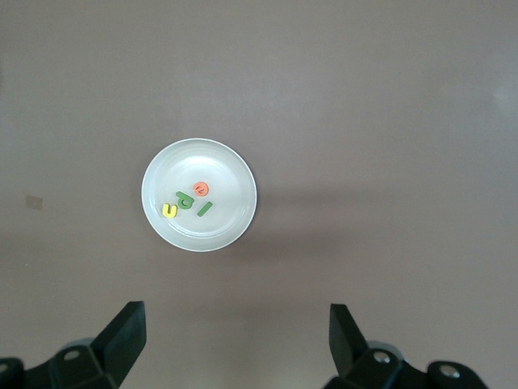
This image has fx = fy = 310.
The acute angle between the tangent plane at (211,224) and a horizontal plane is 3 deg.
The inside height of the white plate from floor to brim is 0.019 metres.
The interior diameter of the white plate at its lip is 0.186 metres.
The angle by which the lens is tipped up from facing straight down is 9 deg.
